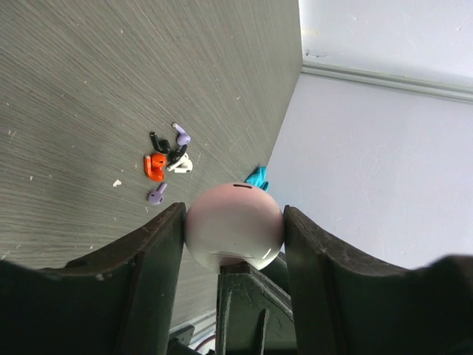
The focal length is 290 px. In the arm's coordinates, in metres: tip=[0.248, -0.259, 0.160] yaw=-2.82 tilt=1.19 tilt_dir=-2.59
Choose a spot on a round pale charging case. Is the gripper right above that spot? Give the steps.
Round pale charging case: pixel (234, 240)
Going straight down, the gripper lands at: (34, 150)
Gap right in the picture: about -0.018 m (measured parallel to the ground, though from here the point appears right of the landing spot)
Gap up in the picture: about 0.001 m
Picture right, in the arm's axes = (cos(yaw), sin(yaw)) = (cos(-2.82), sin(-2.82)) = (-0.949, -0.316)
Picture up, in the arm's axes = (-sin(yaw), cos(yaw)) = (0.316, -0.949)
Move = gap right * picture right + gap up * picture up = -0.018 * (-0.949, -0.316) + 0.001 * (0.316, -0.949) = (0.017, 0.005) m
Target = tip + move = (0.248, -0.259) + (0.017, 0.005) = (0.265, -0.254) m
Distance to move = sqrt(0.017^2 + 0.005^2) = 0.018 m
Lined up (within 0.02 m)? 0.018 < 0.02, so yes
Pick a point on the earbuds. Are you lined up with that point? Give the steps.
Earbuds: pixel (172, 157)
Going straight down, the gripper lands at: (34, 150)
Gap right in the picture: about 0.134 m
Gap up in the picture: about -0.086 m
Picture right, in the arm's axes = (cos(yaw), sin(yaw)) = (cos(-2.82), sin(-2.82)) = (-0.949, -0.316)
Picture up, in the arm's axes = (-sin(yaw), cos(yaw)) = (0.316, -0.949)
Move = gap right * picture right + gap up * picture up = 0.134 * (-0.949, -0.316) + (-0.086) * (0.316, -0.949) = (-0.154, 0.039) m
Target = tip + move = (0.248, -0.259) + (-0.154, 0.039) = (0.094, -0.220) m
Distance to move = sqrt((-0.154)^2 + 0.039^2) = 0.159 m
Lined up (within 0.02 m)? 0.159 >= 0.02, so no
